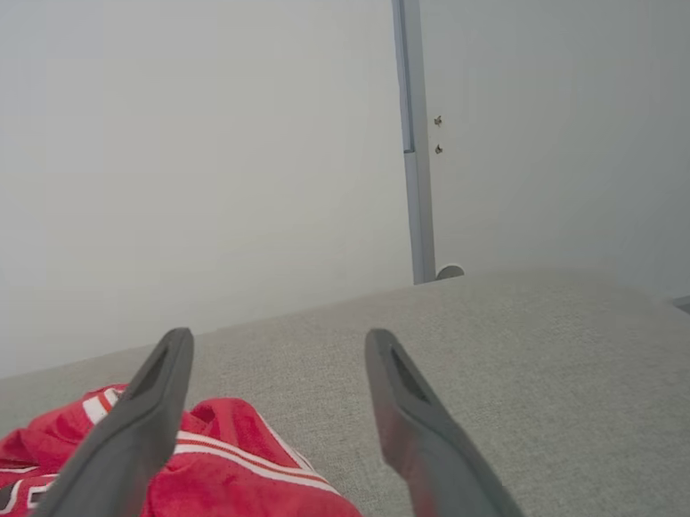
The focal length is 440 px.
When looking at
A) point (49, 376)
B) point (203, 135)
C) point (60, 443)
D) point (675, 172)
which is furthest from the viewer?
point (675, 172)

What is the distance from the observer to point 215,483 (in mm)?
153

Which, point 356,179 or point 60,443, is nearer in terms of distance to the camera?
point 60,443

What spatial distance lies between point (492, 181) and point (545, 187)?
3.21 inches

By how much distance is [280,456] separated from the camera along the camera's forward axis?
0.194 m

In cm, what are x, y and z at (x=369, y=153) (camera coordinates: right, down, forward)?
(2.9, -13.6, 59.6)

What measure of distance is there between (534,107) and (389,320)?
42.8 centimetres

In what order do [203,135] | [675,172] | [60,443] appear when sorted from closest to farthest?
[60,443] < [203,135] < [675,172]

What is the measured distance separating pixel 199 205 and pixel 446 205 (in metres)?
0.353

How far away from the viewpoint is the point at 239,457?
169 millimetres

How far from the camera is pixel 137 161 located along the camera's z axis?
1.699 ft

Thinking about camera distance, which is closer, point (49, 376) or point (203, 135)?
point (49, 376)

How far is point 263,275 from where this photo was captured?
1.996ft

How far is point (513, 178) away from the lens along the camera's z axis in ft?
2.238

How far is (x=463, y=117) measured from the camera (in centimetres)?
63.9

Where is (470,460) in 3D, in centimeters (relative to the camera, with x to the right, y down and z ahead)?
(2.0, 3.2, 7.1)

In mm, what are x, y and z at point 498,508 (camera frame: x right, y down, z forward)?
(22, 35, 62)

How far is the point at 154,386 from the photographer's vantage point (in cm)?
7.7

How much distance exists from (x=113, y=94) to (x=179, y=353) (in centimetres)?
51.1

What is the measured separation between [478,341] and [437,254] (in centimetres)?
36.3

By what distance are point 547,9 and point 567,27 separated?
0.122 ft

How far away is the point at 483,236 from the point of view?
2.310ft
